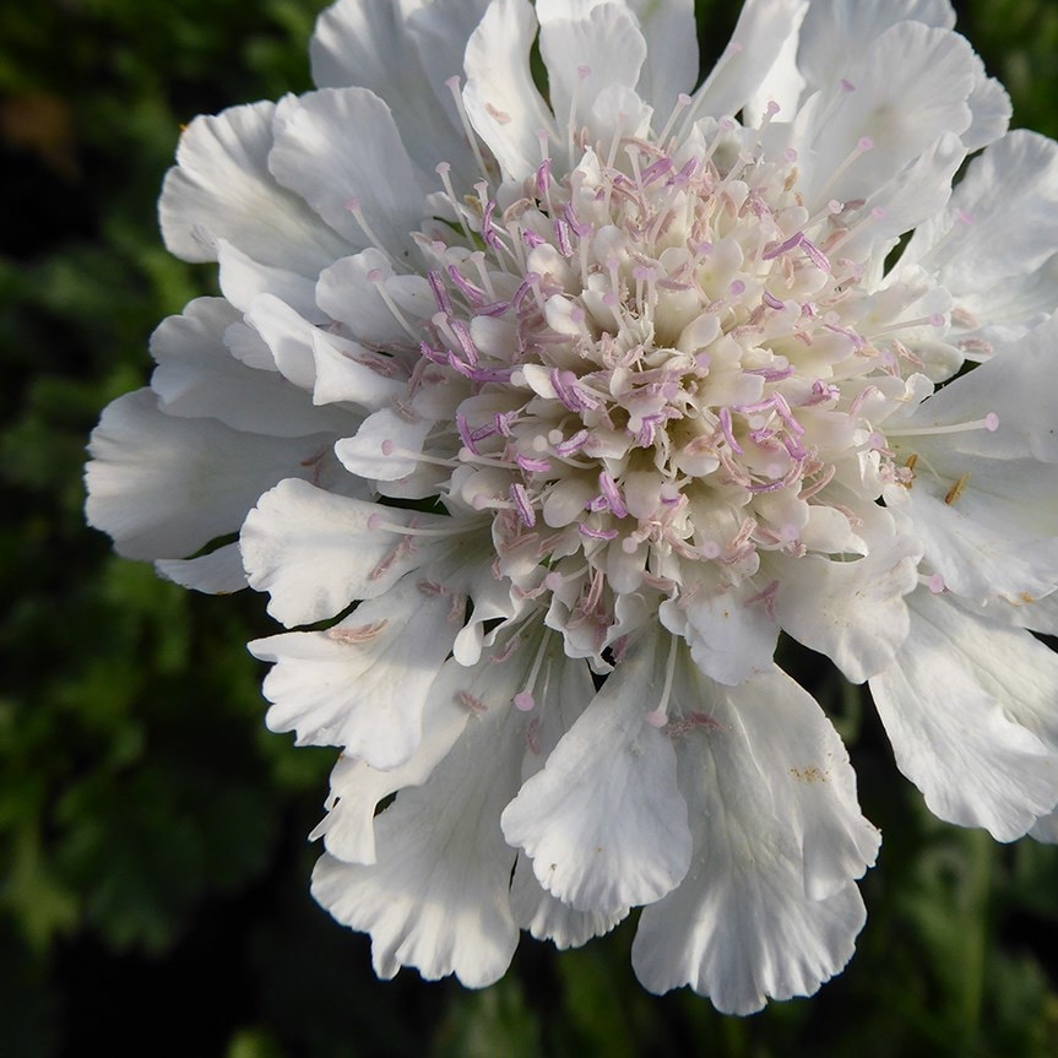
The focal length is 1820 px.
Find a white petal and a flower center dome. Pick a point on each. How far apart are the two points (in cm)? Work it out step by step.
White petal: pixel (742, 889), depth: about 9.5 cm
Flower center dome: pixel (652, 370), depth: about 9.5 cm
Difference in the image plane: about 2.7 cm
Depth difference = 9.5 - 9.5 = 0.0 cm
Distance = sqrt(difference in the image plane^2 + depth difference^2) = sqrt(2.7^2 + 0.0^2) = 2.7 cm
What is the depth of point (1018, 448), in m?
0.10
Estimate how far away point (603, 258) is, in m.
0.10
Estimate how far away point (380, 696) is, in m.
0.09
